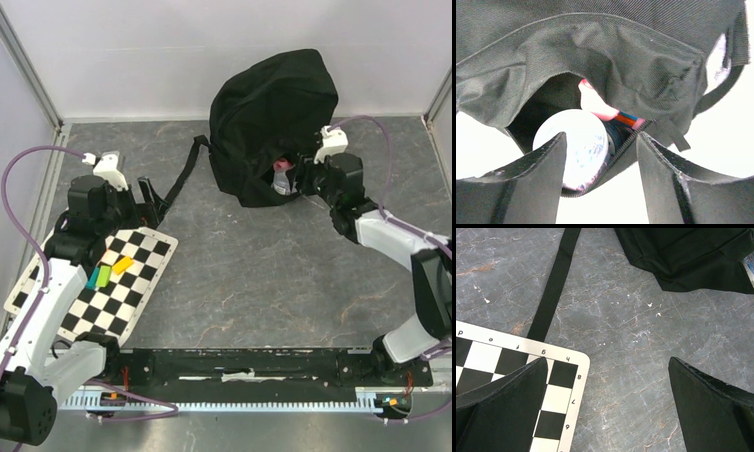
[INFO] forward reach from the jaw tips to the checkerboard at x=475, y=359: 73 mm
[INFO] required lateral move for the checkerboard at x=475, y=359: Left
